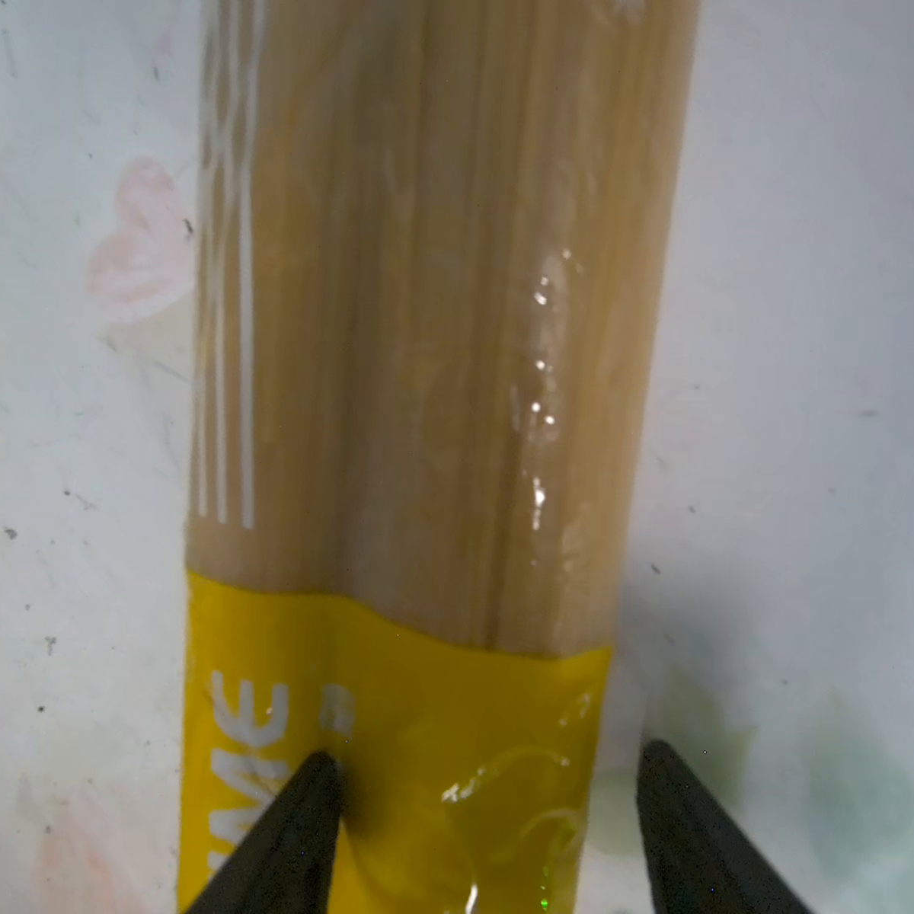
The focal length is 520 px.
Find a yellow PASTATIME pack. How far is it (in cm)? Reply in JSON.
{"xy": [461, 734], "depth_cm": 8.2}
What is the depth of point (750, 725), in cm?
9.0
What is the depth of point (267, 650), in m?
0.090
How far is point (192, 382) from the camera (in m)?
0.122
